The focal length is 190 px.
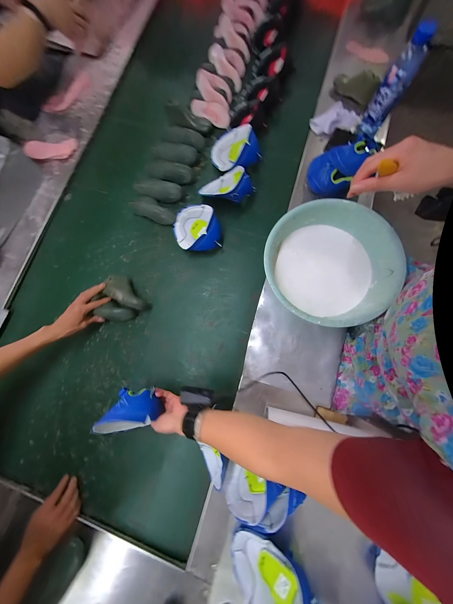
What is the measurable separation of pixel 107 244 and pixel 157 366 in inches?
17.67

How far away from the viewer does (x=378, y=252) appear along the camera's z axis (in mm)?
476

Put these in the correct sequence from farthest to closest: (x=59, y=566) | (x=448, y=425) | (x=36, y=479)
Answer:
(x=36, y=479) → (x=59, y=566) → (x=448, y=425)

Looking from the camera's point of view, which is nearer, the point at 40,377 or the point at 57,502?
the point at 57,502

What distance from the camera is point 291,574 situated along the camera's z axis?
407 millimetres

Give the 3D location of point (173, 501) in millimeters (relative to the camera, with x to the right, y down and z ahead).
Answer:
(-141, 533, 515)

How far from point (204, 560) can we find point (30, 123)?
1487 mm

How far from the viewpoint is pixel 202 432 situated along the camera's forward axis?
14.61 inches

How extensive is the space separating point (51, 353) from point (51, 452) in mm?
277

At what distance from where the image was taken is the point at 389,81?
1.768 feet

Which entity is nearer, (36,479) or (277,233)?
(277,233)

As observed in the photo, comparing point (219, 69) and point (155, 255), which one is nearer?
point (155, 255)

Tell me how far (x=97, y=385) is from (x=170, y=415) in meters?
0.30

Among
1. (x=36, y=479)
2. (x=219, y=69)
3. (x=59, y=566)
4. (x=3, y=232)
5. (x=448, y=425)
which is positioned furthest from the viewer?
(x=219, y=69)

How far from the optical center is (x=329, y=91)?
0.74m

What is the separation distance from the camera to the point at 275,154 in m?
0.68

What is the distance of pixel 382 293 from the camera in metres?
0.45

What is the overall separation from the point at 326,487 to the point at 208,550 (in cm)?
47.7

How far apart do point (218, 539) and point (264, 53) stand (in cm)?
151.2

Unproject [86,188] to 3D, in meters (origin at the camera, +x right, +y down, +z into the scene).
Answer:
(-0.507, -0.410, 0.698)

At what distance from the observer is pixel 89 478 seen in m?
0.53

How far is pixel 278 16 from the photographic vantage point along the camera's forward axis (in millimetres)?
767

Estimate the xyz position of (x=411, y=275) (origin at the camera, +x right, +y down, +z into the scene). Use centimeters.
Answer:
(40.8, -5.8, 42.6)
